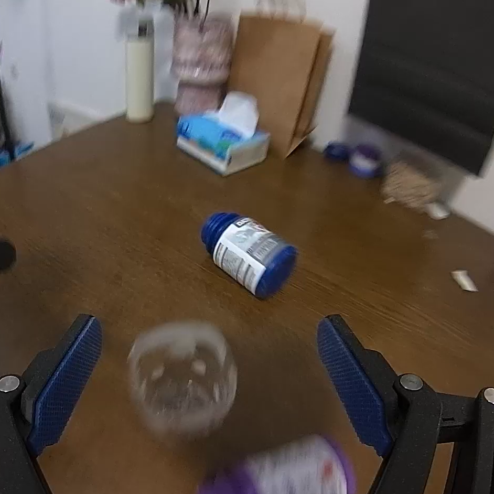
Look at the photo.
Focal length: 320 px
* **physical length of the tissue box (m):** 0.162
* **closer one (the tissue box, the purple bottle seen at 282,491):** purple bottle
